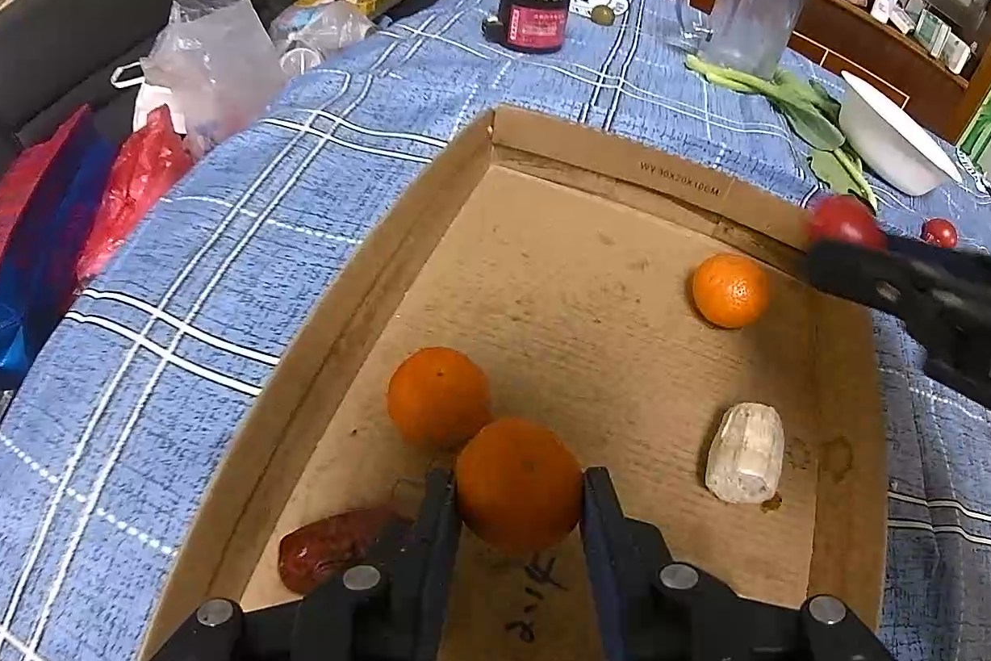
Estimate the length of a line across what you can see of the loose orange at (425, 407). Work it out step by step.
Real size ≈ 3.4 cm
Edge pixels: (397, 431), (477, 365)
Size in pixels = √((477 - 397)² + (431 - 365)²) = 104 px
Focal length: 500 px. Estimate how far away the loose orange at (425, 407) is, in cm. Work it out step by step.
Distance from the camera = focal length · real size / size in pixels = 500 · 3.4 / 104 = 16.3 cm
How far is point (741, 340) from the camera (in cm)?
21.3
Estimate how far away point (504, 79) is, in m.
0.314
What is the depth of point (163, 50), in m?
0.425
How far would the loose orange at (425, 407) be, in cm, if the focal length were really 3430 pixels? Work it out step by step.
Distance from the camera = focal length · real size / size in pixels = 3430 · 3.4 / 104 = 112.1 cm
